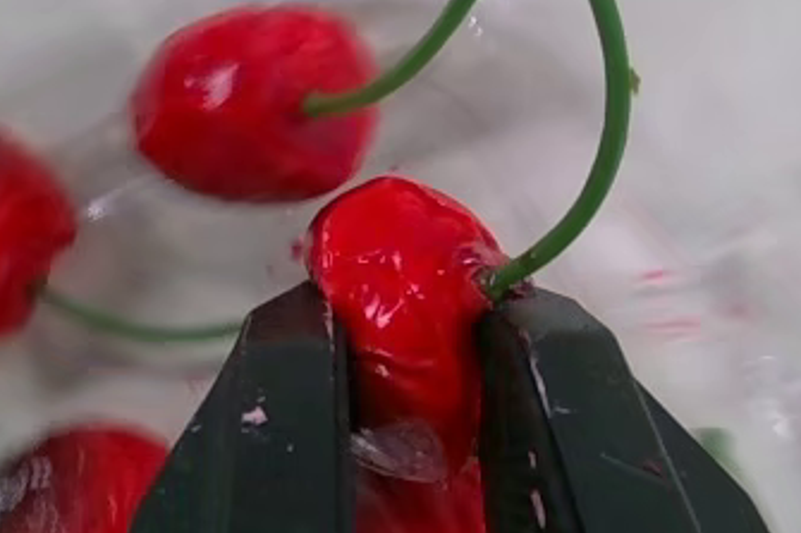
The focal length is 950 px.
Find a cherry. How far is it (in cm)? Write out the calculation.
Position in the image: (218, 120)
Edges: (253, 8), (253, 201)
Apparent size = 201 - 8 = 193 px
Physical size ≈ 2.4 cm
Depth = focal length * physical size / apparent size = 950 * 2.4 / 193 = 11.8 cm
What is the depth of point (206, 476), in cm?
6.8
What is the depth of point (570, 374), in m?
0.08
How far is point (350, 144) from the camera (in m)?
0.12
